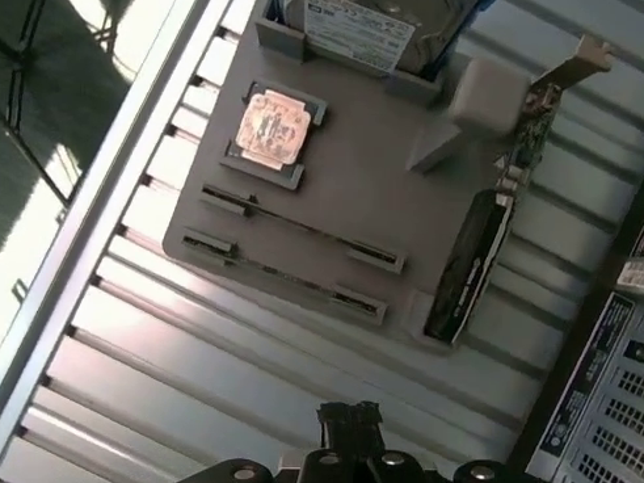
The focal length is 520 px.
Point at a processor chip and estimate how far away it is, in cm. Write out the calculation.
Position in the image: (270, 138)
Edges: (261, 163), (285, 96)
Apparent size = sqrt((285 - 261)**2 + (163 - 96)**2) = 71 px
Actual size ~ 4.8 cm
Depth = focal length * actual size / apparent size = 520 * 4.8 / 71 = 35.2 cm
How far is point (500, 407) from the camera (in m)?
0.37
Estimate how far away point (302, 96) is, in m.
0.35
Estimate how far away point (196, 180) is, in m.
0.36
